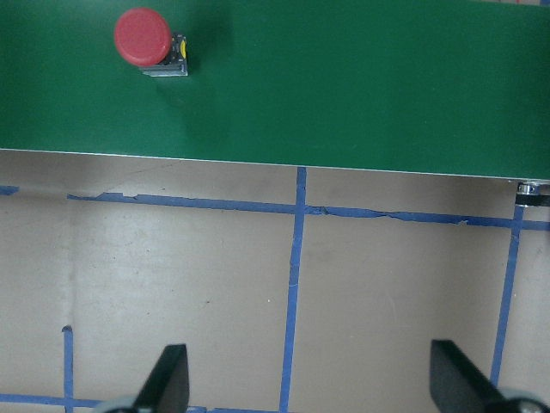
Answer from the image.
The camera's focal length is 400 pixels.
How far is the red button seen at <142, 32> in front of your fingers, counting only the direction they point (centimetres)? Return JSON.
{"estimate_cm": 15.0}
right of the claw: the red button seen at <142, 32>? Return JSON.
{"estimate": false}
